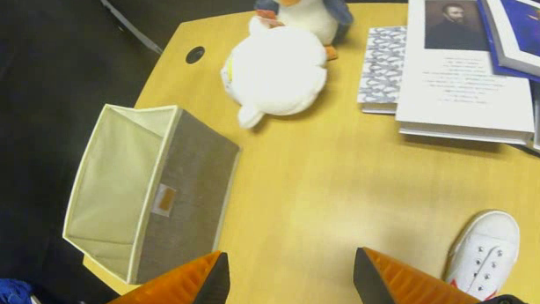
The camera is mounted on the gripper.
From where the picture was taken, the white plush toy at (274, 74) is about 0.395 meters away.
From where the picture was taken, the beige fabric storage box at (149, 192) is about 0.307 meters away.
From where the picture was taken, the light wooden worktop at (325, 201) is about 0.403 meters away.
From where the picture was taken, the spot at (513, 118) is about 0.227 meters away.
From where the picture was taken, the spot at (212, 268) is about 0.129 meters away.
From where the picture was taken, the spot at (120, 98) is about 1.003 meters away.
